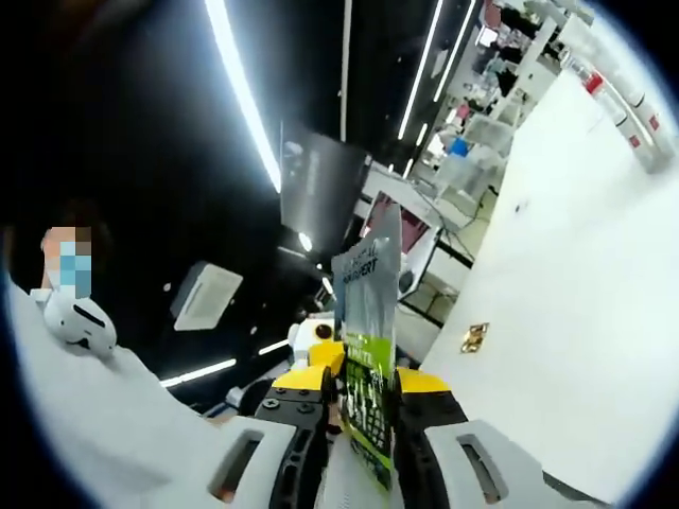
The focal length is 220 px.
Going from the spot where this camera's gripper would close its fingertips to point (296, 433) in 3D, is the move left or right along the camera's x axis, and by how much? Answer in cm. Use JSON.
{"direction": "left", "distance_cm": 3.0}

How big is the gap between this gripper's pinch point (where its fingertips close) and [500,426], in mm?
212

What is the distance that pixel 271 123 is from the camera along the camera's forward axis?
1975 mm

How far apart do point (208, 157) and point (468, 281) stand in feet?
7.166

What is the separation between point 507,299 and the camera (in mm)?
331

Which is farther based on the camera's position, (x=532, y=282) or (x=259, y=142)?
(x=259, y=142)

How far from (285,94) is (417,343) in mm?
2806

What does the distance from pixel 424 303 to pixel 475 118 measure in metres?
2.000

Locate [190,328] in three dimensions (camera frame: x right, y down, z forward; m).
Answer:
(-1.933, 0.734, 2.053)

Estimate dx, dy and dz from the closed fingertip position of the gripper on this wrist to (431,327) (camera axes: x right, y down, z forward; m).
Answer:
(0.636, 0.460, 1.636)

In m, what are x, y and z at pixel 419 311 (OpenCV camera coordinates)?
(0.490, 0.340, 1.612)

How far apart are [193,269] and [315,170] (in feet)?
6.613

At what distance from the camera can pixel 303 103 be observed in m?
2.134

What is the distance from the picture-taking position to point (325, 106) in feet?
8.097

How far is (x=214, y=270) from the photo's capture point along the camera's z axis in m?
2.084

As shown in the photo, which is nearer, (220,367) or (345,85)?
(345,85)

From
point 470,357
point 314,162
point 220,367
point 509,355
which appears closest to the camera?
point 509,355

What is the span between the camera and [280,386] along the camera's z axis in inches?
3.19

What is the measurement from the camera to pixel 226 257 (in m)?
2.557

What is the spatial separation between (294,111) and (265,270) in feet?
8.277

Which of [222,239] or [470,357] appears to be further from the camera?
[222,239]

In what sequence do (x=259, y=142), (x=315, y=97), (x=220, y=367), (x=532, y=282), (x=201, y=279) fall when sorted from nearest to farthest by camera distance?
(x=532, y=282)
(x=259, y=142)
(x=201, y=279)
(x=315, y=97)
(x=220, y=367)

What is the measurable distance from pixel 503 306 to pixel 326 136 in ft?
2.108

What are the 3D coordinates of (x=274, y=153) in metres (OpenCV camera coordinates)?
(-0.852, -1.202, 2.062)

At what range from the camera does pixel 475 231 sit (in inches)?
109.69

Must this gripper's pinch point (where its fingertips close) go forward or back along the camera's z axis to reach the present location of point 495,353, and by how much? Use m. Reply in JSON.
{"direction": "forward", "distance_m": 0.149}

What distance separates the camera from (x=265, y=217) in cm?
287.1
